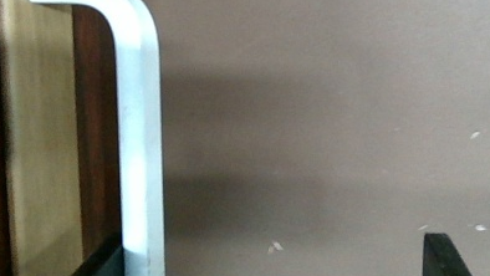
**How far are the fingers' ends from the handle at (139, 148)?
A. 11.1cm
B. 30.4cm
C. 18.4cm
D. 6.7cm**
D

